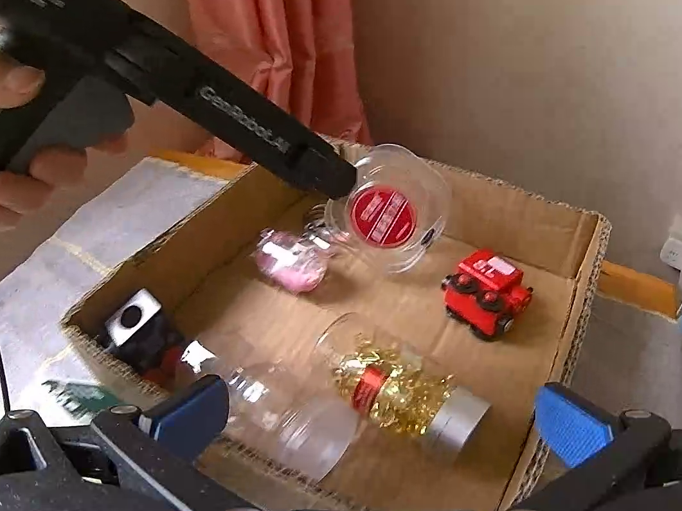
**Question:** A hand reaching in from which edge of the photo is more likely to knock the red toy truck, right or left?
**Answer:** right

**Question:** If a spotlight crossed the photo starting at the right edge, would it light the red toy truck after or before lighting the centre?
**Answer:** before

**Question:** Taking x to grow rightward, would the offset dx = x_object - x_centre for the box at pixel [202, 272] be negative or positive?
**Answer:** negative

